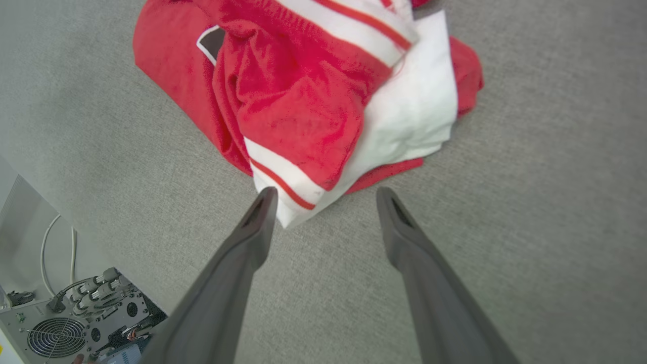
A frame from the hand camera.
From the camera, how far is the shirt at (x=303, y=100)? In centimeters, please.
10.6

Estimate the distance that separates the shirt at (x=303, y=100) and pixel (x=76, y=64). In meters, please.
0.268

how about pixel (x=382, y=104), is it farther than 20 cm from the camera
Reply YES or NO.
NO

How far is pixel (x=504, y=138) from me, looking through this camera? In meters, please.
0.130

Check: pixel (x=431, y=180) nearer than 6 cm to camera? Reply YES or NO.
NO

